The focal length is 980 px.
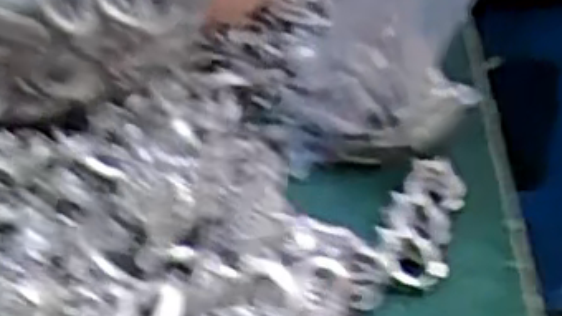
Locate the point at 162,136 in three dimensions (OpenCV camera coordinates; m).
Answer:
(-0.051, -0.009, 0.418)

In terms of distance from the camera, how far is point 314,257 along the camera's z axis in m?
0.402

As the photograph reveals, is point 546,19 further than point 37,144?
Yes

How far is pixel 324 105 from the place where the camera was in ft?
1.765

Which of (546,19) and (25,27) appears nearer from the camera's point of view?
(25,27)

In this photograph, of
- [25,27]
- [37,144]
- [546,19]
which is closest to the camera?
[25,27]

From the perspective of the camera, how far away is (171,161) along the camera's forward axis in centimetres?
39.6

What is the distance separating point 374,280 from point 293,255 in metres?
0.061

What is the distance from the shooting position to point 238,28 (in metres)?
0.602

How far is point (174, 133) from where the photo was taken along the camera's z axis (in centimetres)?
41.2

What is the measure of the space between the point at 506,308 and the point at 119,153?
19.4 centimetres

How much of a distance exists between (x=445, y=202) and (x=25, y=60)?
0.716ft

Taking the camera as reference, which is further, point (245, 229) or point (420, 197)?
point (420, 197)

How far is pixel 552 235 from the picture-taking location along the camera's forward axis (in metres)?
1.351

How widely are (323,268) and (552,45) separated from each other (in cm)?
94.0

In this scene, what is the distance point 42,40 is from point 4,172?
2.24 inches

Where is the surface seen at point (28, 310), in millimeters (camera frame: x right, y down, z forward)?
(-92, 55, 350)

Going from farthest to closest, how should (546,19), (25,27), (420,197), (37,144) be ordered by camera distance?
1. (546,19)
2. (420,197)
3. (37,144)
4. (25,27)

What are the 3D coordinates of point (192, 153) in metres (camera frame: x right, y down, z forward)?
(-0.037, -0.002, 0.406)

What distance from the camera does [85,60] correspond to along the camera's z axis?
1.367ft

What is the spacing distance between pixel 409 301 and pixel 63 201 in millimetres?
164

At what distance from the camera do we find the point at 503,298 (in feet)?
1.540

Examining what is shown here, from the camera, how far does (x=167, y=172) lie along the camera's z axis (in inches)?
15.54
